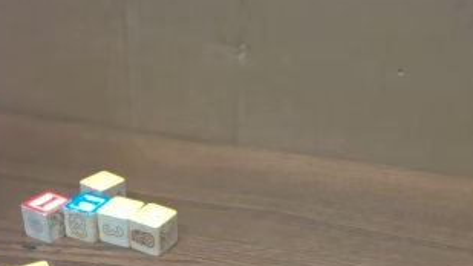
> Suppose I mirror this picture across its vertical axis. Would the white-and-red printed wooden cube at x=43, y=214 then appear on the left or right?
right
> To fix the centring error on the white-and-red printed wooden cube at x=43, y=214, should the camera be rotated left or right?
left
